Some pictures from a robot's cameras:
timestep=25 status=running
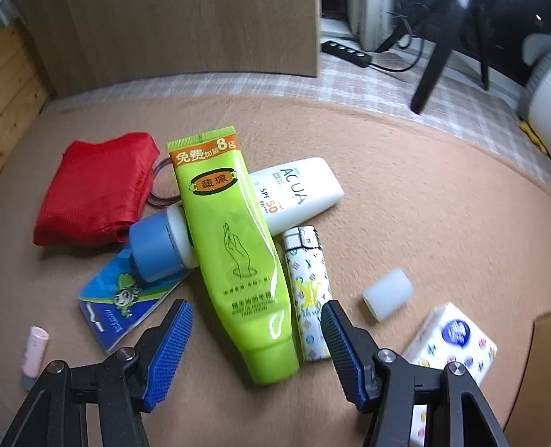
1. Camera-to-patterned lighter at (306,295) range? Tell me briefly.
About 14.5 cm from the camera.
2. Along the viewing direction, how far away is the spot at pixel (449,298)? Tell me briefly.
About 14.1 cm from the camera.
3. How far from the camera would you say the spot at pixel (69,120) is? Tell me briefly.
Close to 30.4 cm.
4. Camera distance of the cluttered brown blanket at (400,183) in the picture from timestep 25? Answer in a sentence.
Its depth is about 18.2 cm.
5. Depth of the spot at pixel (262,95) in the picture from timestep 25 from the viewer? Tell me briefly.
24.9 cm, roughly.
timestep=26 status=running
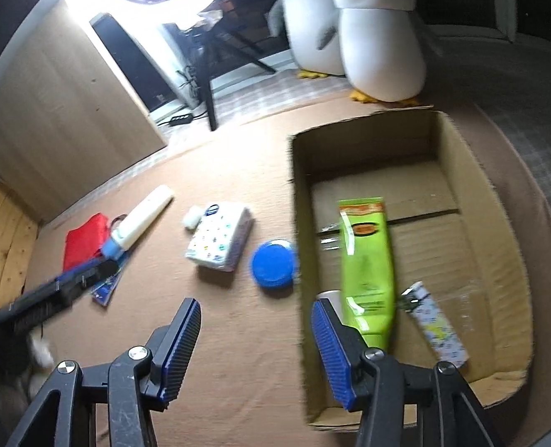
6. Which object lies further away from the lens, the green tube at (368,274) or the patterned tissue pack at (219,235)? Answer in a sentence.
It would be the patterned tissue pack.
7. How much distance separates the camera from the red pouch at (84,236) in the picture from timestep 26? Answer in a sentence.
It's 36.0 cm away.
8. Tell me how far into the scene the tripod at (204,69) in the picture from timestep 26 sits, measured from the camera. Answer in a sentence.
I'd say 37.5 cm.
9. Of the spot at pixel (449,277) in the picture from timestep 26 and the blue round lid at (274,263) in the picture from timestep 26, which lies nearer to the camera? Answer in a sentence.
The spot at pixel (449,277) in the picture from timestep 26 sits closer.
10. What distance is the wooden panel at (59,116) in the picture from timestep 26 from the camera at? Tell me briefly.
About 36.7 cm.
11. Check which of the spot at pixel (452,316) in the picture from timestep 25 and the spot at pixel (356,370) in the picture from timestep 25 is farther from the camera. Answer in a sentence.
The farther one is the spot at pixel (452,316) in the picture from timestep 25.
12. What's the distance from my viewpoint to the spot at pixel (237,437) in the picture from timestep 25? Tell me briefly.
Estimated at 11.6 cm.
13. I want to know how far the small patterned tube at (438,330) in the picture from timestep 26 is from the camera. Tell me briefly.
About 15.9 cm.
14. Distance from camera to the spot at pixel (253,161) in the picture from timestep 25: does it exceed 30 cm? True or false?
False.
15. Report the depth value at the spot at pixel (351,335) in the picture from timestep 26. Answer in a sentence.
The depth is 8.6 cm.
